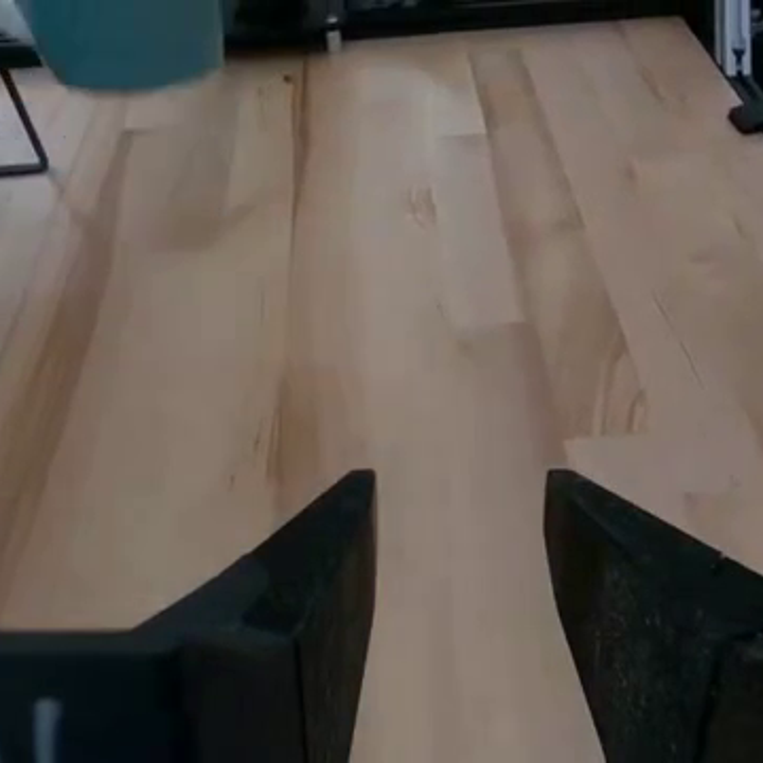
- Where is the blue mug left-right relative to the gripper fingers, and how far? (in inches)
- 5.2 inches to the left
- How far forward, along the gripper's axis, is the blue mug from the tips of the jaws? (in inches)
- 8.5 inches
